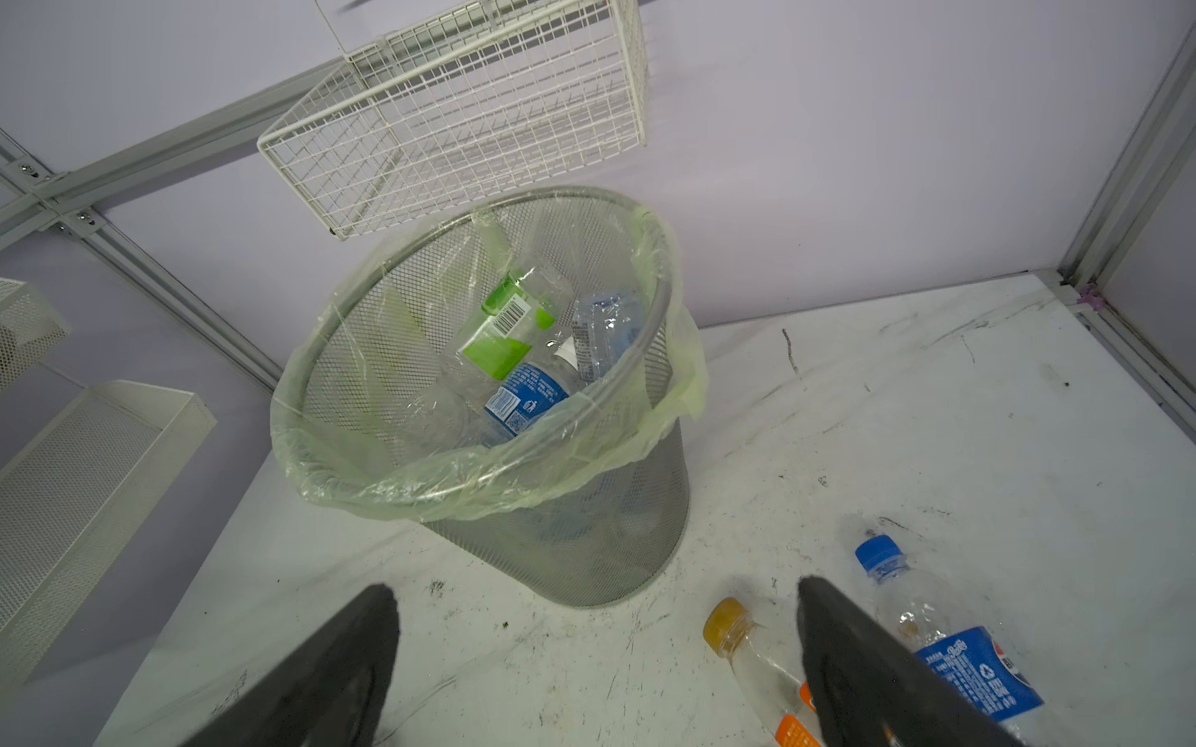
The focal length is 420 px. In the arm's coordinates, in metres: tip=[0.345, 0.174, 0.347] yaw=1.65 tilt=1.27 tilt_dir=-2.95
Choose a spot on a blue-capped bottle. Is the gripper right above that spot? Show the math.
Blue-capped bottle: pixel (924, 615)
Where the gripper would land: (734, 742)
Error right in the picture ~ 0.147 m
Error up in the picture ~ 0.055 m
Picture right, in the arm's axes = (cos(yaw), sin(yaw)) = (cos(1.65), sin(1.65)) = (-0.079, 0.997)
Picture up, in the arm's axes = (-sin(yaw), cos(yaw)) = (-0.997, -0.079)
Move = error right * picture right + error up * picture up = 0.147 * (-0.079, 0.997) + 0.055 * (-0.997, -0.079) = (-0.066, 0.142) m
Goal = tip + move = (0.345, 0.174) + (-0.066, 0.142) = (0.279, 0.316) m
Distance to move = sqrt((-0.066)**2 + 0.142**2) = 0.157 m
Lined up (within 0.02 m)? 0.157 >= 0.02, so no
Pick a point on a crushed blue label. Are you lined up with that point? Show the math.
Crushed blue label: pixel (965, 657)
Where the gripper would land: (734, 742)
Error right in the picture ~ 0.156 m
Error up in the picture ~ 0.030 m
Picture right, in the arm's axes = (cos(yaw), sin(yaw)) = (cos(1.65), sin(1.65)) = (-0.079, 0.997)
Picture up, in the arm's axes = (-sin(yaw), cos(yaw)) = (-0.997, -0.079)
Move = error right * picture right + error up * picture up = 0.156 * (-0.079, 0.997) + 0.030 * (-0.997, -0.079) = (-0.042, 0.153) m
Goal = tip + move = (0.345, 0.174) + (-0.042, 0.153) = (0.303, 0.327) m
Distance to move = sqrt((-0.042)**2 + 0.153**2) = 0.159 m
Lined up (within 0.02 m)? 0.159 >= 0.02, so no
